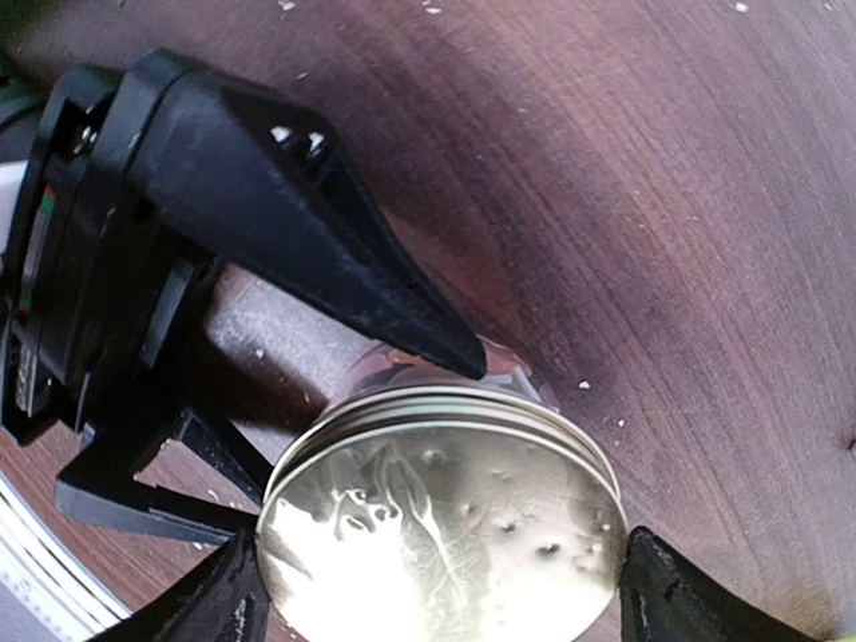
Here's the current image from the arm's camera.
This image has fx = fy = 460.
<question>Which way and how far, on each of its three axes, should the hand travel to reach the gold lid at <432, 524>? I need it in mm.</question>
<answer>Left: 2 millimetres; up: 18 millimetres; back: 4 millimetres</answer>
